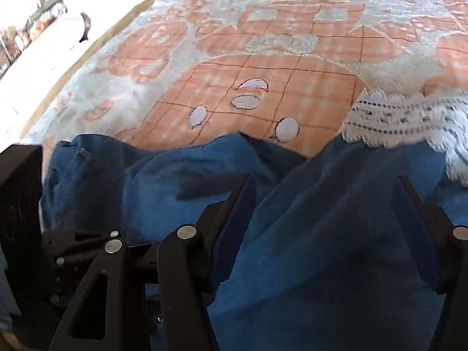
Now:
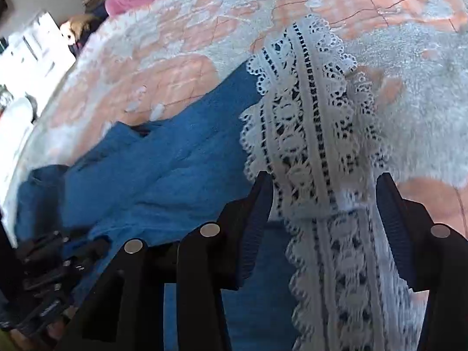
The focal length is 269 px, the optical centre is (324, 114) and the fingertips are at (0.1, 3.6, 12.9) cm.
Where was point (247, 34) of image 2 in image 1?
[412, 71]
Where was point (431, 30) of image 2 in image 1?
out of view
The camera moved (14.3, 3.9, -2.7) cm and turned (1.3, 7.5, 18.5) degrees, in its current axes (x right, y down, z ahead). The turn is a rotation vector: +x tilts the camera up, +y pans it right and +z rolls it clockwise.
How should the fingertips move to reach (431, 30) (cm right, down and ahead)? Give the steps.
Same point in image 1: out of view, so can't triangulate
Depth: about 24.3 cm
Right of the camera: about 10.6 cm
Down from the camera: about -8.3 cm
From the fingertips = (right, down, depth) - fingertips = (10.6, -8.3, 24.3) - (0.1, 3.6, 12.9) = (10.5, -11.9, 11.4) cm
Would the fingertips close on that exact spot? no
